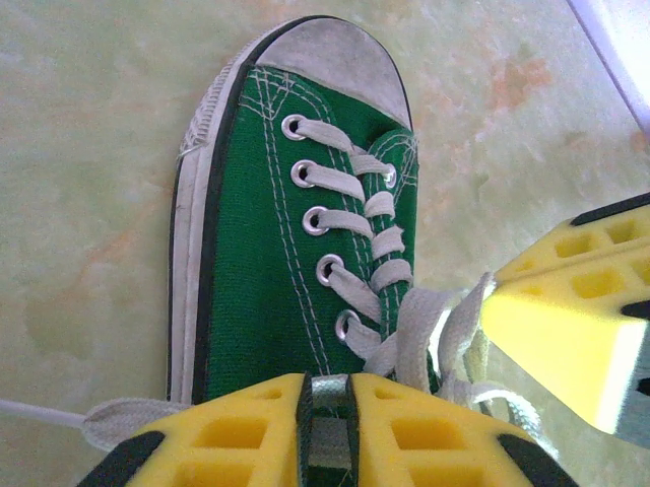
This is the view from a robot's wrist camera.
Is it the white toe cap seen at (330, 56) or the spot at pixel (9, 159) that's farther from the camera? white toe cap seen at (330, 56)
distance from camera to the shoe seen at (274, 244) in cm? 11.6
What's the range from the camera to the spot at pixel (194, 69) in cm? 15.9
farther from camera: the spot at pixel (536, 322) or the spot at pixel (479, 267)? spot at pixel (479, 267)
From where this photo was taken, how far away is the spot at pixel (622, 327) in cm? 8.2
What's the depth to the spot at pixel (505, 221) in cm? 25.3
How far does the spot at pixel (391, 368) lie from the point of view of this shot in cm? 9.7
